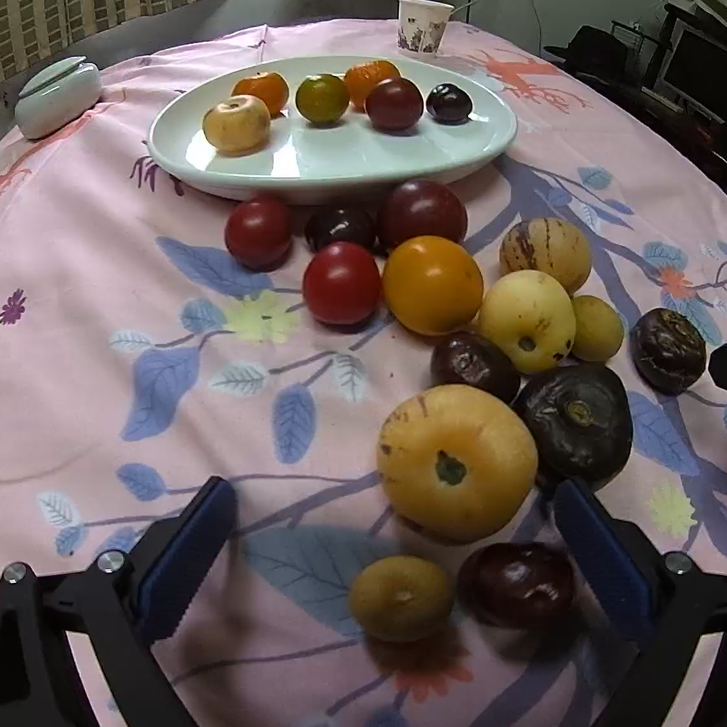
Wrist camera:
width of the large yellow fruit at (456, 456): 4.4 centimeters
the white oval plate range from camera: 21.4 centimeters
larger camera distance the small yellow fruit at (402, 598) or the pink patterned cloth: the pink patterned cloth
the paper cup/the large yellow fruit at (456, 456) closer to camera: the large yellow fruit
